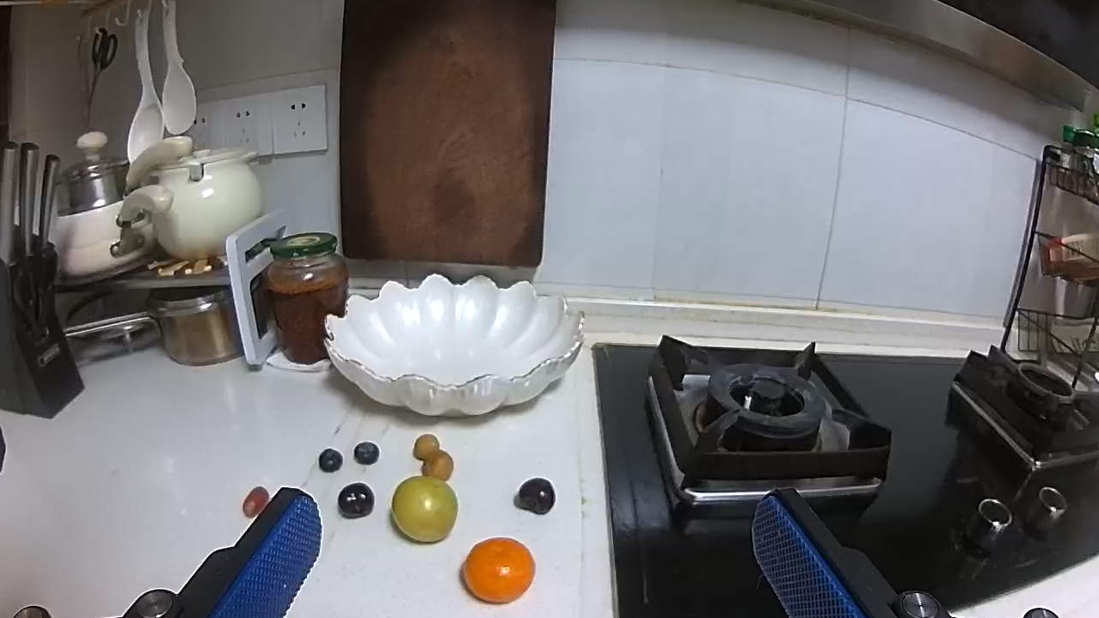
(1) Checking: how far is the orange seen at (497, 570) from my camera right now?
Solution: Approximately 31.0 cm.
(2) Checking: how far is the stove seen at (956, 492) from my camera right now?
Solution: Approximately 38.4 cm.
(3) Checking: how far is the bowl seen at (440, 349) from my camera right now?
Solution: Approximately 64.2 cm.
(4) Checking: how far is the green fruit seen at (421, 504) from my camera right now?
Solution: Approximately 35.0 cm.
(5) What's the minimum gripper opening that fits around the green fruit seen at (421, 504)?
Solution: 4.7 cm or so.
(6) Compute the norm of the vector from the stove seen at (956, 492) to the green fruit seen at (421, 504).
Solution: The distance is about 49.7 cm.
